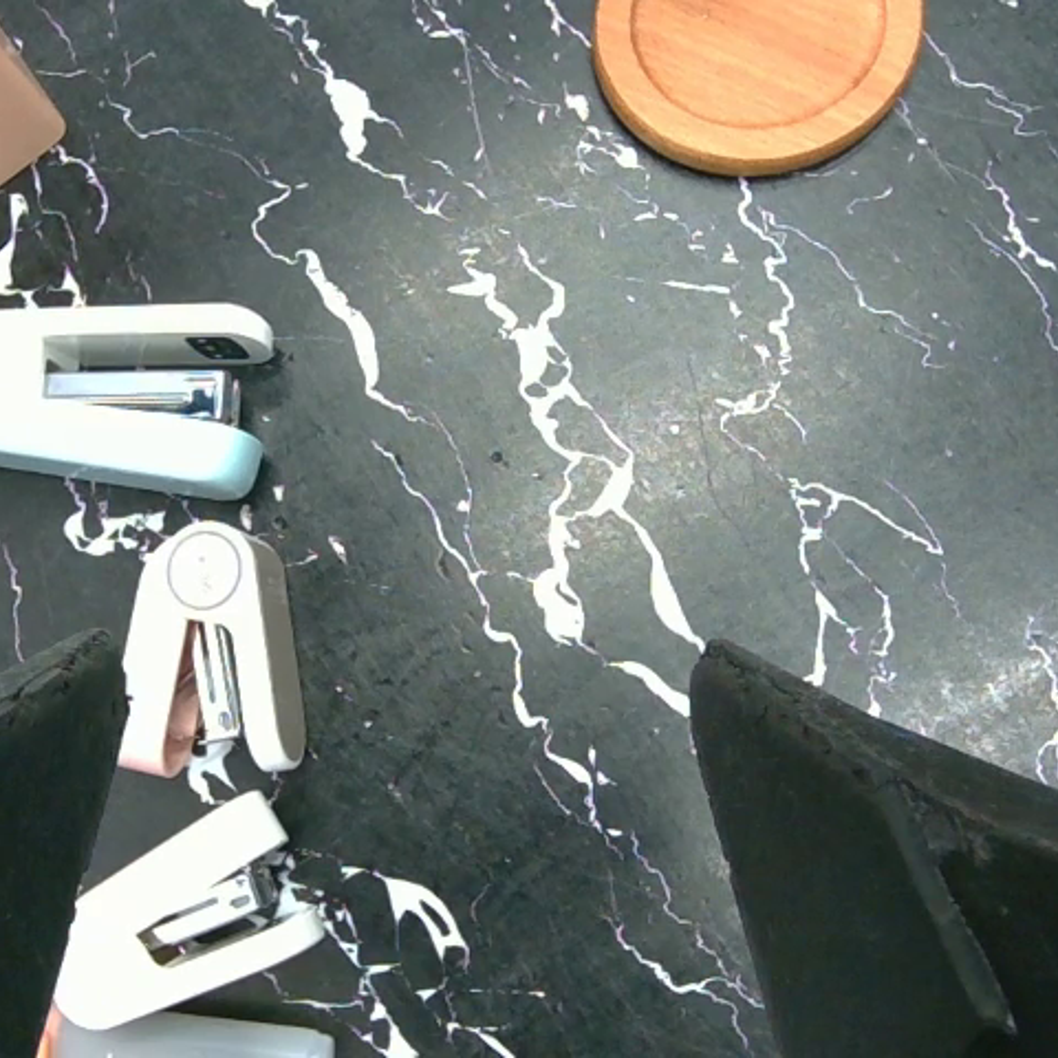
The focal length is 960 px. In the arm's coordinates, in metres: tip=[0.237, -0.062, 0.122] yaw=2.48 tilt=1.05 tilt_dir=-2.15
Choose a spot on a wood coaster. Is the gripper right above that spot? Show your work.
Wood coaster: at (750, 82)
Going straight down, the gripper lands at: (465, 671)
Gap right in the image ≈ 0.081 m
Gap up in the image ≈ 0.162 m
Image right, in the arm's axes = (cos(yaw), sin(yaw)) = (cos(2.48), sin(2.48)) = (-0.789, 0.614)
Image up, in the arm's axes = (-sin(yaw), cos(yaw)) = (-0.614, -0.789)
Move = gap right * image right + gap up * image up = 0.081 * (-0.789, 0.614) + 0.162 * (-0.614, -0.789) = (-0.163, -0.078) m
New position = tip + move = (0.237, -0.062) + (-0.163, -0.078) = (0.074, -0.140) m
Length of the move = sqrt((-0.163)^2 + (-0.078)^2) = 0.181 m
Lined up (within 0.02 m)? 0.181 >= 0.02, so no
